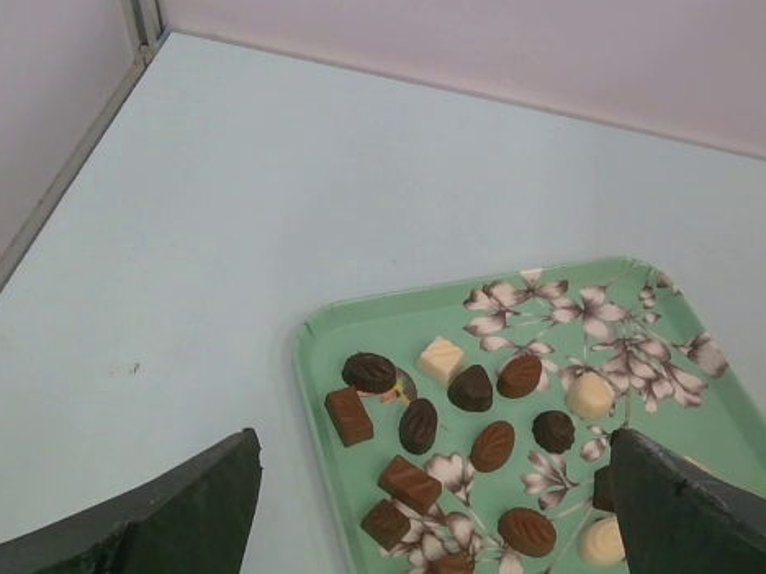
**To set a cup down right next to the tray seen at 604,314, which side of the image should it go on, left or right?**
Right

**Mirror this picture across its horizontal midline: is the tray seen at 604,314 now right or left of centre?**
Right

